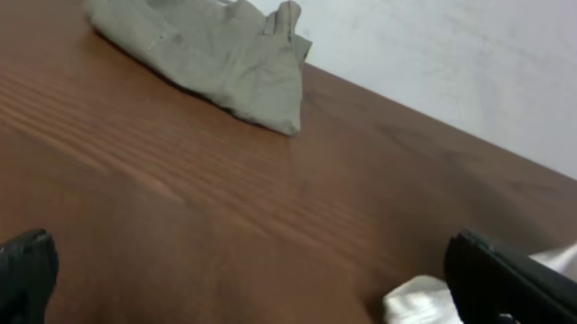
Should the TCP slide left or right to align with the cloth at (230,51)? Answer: Left
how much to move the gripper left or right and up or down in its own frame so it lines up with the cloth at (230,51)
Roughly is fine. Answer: Left by 3 cm; down by 8 cm
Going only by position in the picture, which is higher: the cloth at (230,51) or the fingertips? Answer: The cloth at (230,51)
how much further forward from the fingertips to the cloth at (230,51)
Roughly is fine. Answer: Approx. 37 cm
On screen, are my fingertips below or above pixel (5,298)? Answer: Above
